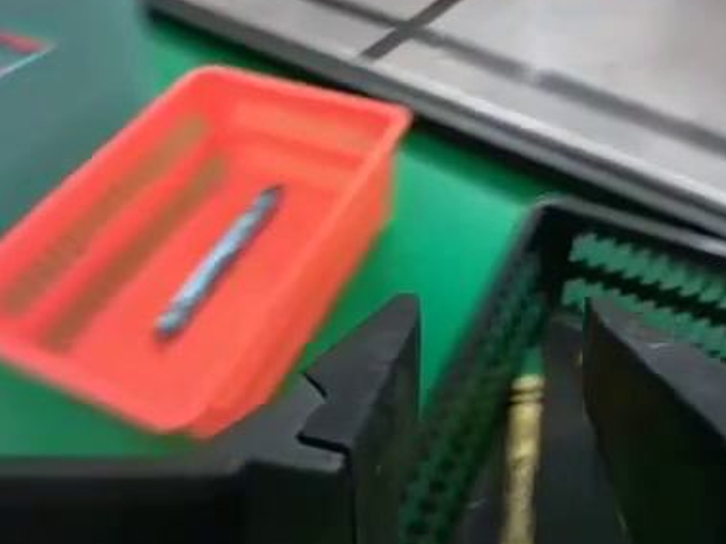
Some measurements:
[request] Which one, the yellow crayon at (516, 456) or the bluish crayon at (221, 259), is farther from the gripper's fingertips?
1) the bluish crayon 2) the yellow crayon
[reply] 1
[request] Which way, left or right, should the yellow crayon at (516, 456) be dragged across the image to reach the black tray at (688, 297)?
1) right 2) left
[reply] 1
[request] Within the camera frame, is the black tray at (688, 297) situated up or down from the yellow crayon at (516, 456)?
1) up 2) down
[reply] 1
[request] Assess: does a 24 cm forward motion of the gripper take the fingertips past the black tray at (688, 297)?
1) No 2) Yes
[reply] 2
